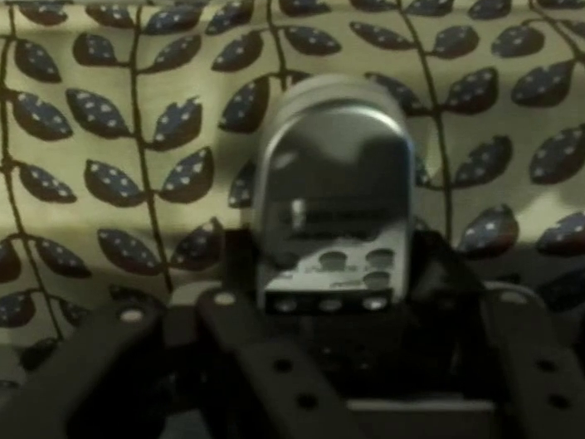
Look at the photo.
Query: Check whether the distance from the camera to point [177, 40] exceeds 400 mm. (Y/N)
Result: N
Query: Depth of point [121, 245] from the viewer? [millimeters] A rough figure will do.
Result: 176 mm
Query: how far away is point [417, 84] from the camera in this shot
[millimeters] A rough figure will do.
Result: 181 mm
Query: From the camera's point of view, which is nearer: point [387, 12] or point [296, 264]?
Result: Point [296, 264]
